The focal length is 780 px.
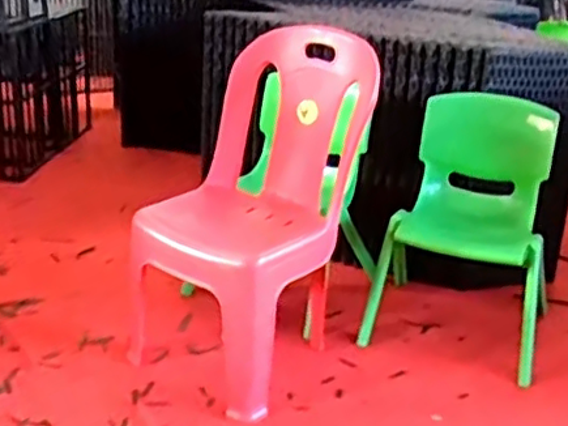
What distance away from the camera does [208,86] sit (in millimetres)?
2116

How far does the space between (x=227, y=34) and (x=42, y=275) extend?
0.774 meters

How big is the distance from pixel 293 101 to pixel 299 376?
55.9cm

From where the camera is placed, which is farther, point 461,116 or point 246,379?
point 461,116

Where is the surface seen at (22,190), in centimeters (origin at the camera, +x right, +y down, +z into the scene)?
(-81.4, -7.1, 243.1)

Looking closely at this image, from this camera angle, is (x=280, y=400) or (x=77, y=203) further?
(x=77, y=203)

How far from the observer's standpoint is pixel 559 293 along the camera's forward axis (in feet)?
6.533

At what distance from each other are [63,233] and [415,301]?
3.278 feet

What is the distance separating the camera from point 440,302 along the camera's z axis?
180.7 centimetres

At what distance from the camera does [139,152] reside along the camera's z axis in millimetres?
2934

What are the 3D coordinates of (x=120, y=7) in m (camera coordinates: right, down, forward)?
(-0.595, -0.750, 2.836)

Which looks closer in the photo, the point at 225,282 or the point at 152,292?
the point at 225,282

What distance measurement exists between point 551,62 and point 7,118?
5.919 feet

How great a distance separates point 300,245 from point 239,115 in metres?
0.391

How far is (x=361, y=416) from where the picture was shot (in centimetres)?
148.1

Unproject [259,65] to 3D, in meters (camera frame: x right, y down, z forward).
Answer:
(-0.051, -0.304, 1.607)

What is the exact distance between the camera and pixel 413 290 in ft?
6.085

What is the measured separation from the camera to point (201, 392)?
1.498m

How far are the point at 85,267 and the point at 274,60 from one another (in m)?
0.756

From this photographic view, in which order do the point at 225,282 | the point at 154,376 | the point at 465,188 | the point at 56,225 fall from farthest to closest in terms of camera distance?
1. the point at 56,225
2. the point at 465,188
3. the point at 154,376
4. the point at 225,282

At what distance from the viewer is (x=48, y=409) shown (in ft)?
4.658

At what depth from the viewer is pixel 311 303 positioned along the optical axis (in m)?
1.675

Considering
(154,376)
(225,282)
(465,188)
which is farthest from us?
(465,188)
